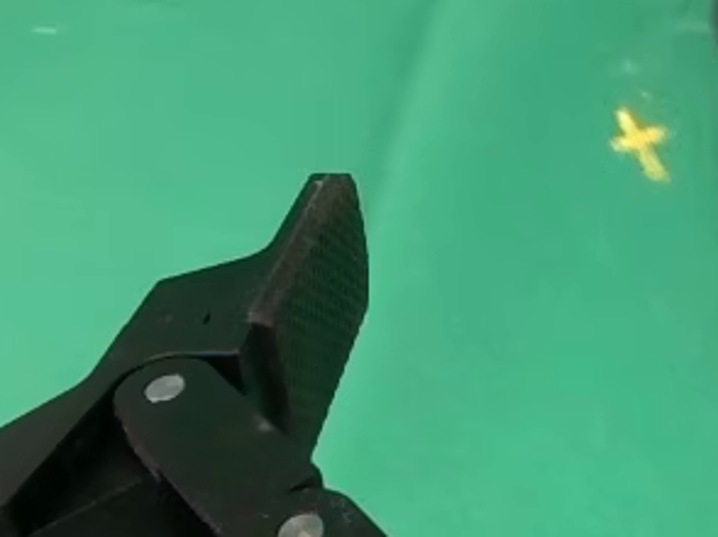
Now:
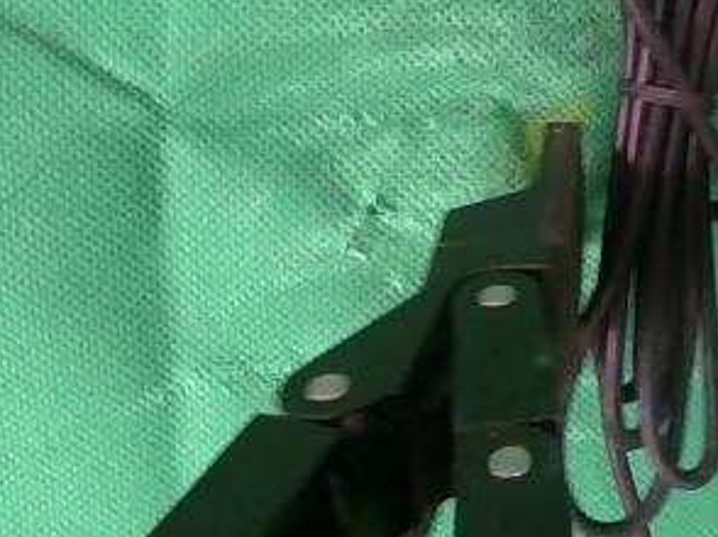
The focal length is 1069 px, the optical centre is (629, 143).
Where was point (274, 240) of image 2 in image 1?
out of view
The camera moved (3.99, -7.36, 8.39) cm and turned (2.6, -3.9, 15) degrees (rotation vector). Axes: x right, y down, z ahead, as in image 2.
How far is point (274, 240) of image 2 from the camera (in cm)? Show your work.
In image 1: out of view, so can't triangulate
Depth ≈ 16.4 cm
